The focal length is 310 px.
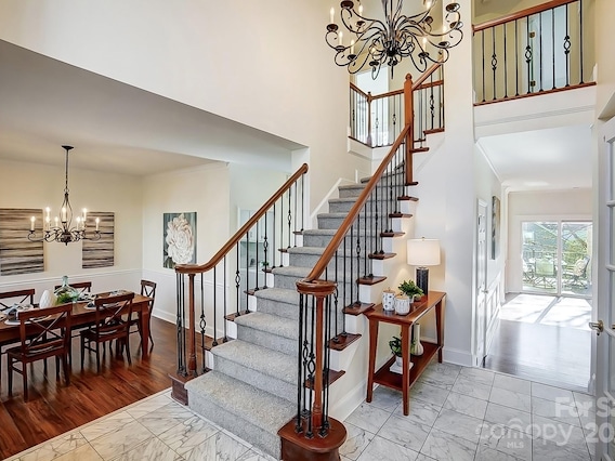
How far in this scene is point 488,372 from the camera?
10.9ft

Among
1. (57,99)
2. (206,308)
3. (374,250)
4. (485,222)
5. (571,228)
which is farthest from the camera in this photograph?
(571,228)

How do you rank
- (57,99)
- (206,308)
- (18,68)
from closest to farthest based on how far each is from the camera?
1. (18,68)
2. (57,99)
3. (206,308)

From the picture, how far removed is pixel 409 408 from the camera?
8.61ft

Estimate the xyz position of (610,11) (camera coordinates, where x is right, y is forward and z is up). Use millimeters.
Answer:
(2240, 2223, 1621)

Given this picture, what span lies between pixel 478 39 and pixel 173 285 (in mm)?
6796

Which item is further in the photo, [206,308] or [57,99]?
[206,308]

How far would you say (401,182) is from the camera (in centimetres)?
401

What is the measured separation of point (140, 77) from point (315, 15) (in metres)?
2.66

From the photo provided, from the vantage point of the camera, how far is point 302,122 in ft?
12.3

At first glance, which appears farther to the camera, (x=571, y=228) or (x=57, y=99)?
(x=571, y=228)

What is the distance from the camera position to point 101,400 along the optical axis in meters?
3.10

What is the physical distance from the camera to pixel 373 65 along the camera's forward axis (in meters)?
2.43

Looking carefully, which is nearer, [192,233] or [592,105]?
[592,105]

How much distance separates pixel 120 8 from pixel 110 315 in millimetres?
3392

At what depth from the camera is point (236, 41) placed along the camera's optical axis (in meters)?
2.91

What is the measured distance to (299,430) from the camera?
2053 mm

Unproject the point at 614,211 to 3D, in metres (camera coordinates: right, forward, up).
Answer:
(1.82, 1.78, 0.11)

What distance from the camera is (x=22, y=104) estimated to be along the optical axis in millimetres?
2599

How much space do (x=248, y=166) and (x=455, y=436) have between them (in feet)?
15.5

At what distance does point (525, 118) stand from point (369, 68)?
12.3ft

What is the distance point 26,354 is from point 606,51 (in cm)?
588

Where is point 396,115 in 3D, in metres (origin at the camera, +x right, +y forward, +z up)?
(1.76, 6.06, 2.25)
